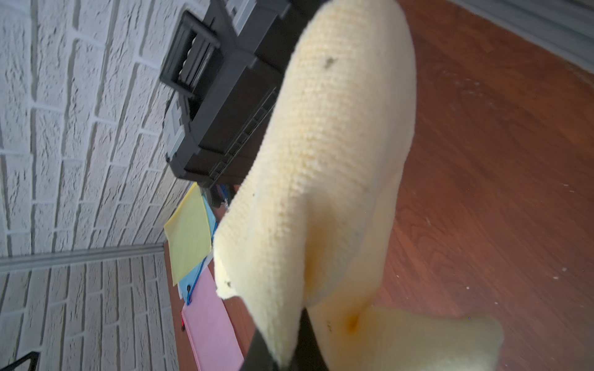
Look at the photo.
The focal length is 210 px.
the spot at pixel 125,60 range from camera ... 428 mm
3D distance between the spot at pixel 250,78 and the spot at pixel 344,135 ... 280 mm
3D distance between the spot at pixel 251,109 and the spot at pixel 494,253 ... 356 mm
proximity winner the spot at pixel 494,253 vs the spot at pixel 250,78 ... the spot at pixel 494,253
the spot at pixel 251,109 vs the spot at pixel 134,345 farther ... the spot at pixel 134,345
